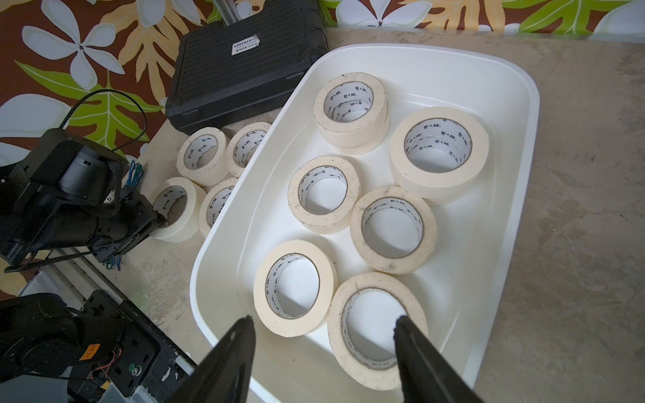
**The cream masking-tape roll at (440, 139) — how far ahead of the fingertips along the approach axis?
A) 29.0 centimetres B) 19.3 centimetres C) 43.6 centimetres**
A) 29.0 centimetres

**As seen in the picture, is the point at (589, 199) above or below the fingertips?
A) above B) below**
A) above

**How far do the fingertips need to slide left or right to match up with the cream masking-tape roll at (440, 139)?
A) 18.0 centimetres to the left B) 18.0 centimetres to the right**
B) 18.0 centimetres to the right

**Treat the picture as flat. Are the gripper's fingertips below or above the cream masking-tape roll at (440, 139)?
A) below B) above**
A) below

